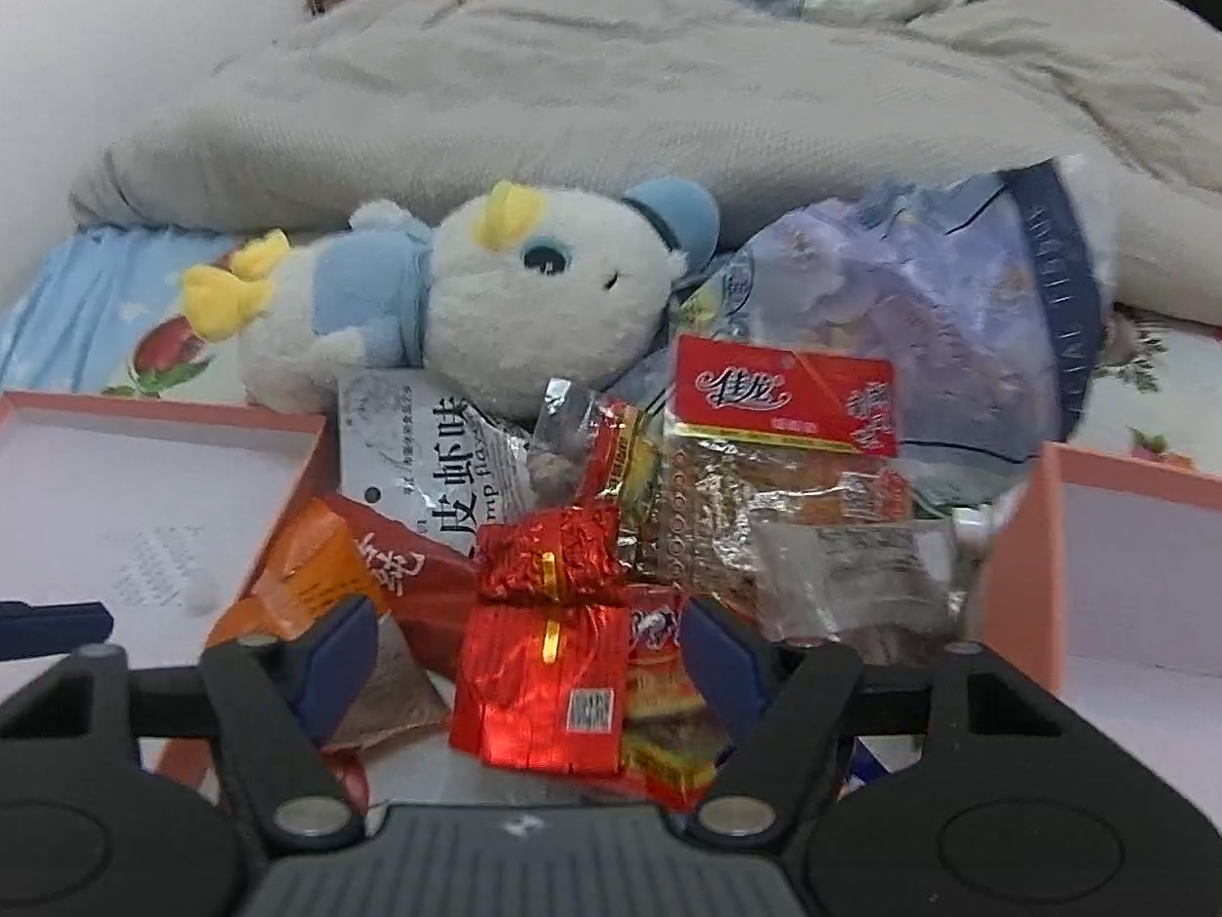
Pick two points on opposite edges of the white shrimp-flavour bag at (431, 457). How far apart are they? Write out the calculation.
Actual size ≈ 6.3 cm
Edges: (399, 520), (462, 399)
Size in pixels = √((462 − 399)² + (520 − 399)²) = 136 px
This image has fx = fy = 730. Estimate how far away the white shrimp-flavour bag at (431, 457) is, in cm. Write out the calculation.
Depth = focal length × actual size / size in pixels = 730 × 6.3 / 136 = 33.8 cm
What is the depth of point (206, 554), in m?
0.350
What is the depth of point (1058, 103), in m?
0.433
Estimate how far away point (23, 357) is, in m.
0.525
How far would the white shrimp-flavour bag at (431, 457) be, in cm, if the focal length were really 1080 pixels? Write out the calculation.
Depth = focal length × actual size / size in pixels = 1080 × 6.3 / 136 = 50.0 cm
